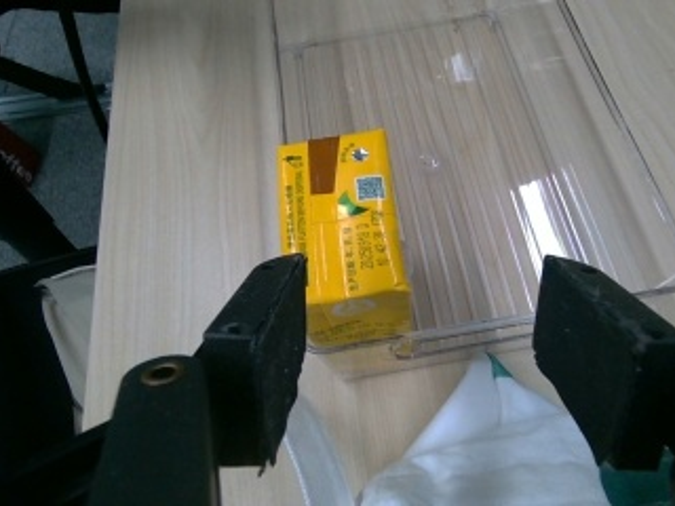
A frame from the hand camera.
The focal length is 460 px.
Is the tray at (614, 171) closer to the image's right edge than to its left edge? Yes
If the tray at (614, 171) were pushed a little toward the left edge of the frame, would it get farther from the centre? No
